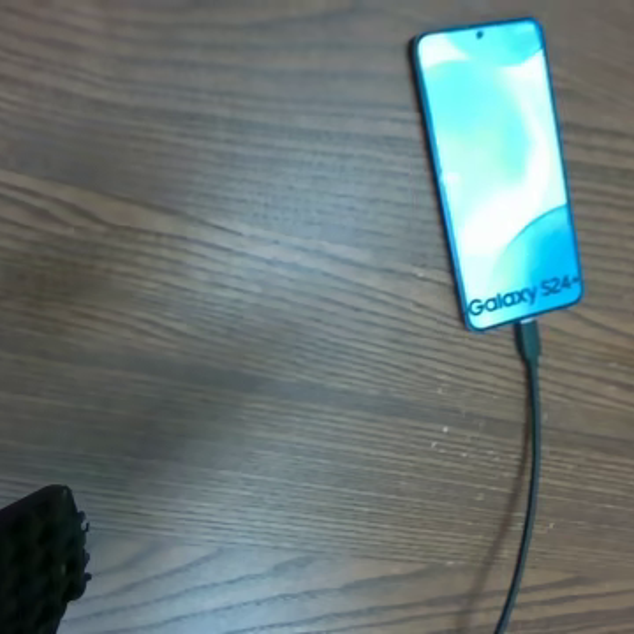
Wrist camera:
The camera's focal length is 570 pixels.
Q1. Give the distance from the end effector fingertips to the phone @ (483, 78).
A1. 26.5 centimeters in a straight line.

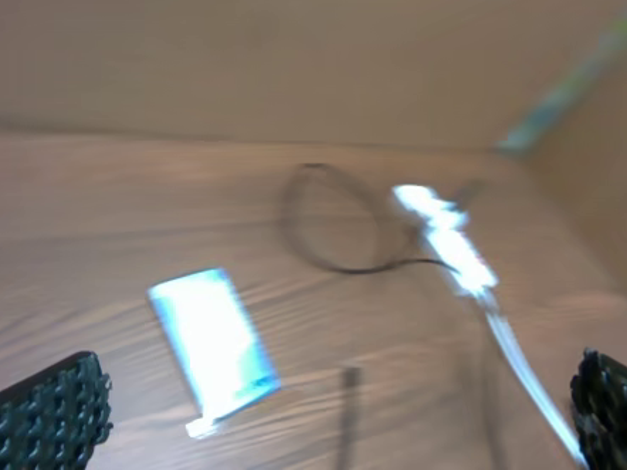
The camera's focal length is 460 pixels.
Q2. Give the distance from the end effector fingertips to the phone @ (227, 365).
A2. 41.3 centimeters in a straight line.

